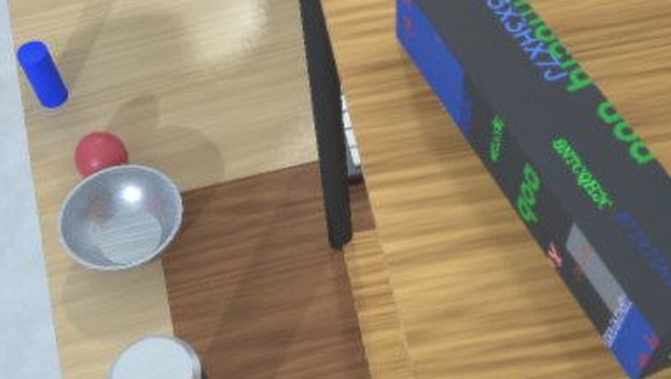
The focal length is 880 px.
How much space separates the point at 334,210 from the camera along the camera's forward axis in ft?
2.069

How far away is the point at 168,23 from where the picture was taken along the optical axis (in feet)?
2.730

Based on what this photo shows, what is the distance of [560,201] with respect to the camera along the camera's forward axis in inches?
12.60

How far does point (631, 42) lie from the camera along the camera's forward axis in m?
0.414

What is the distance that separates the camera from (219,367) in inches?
24.66

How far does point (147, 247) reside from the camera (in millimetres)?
684
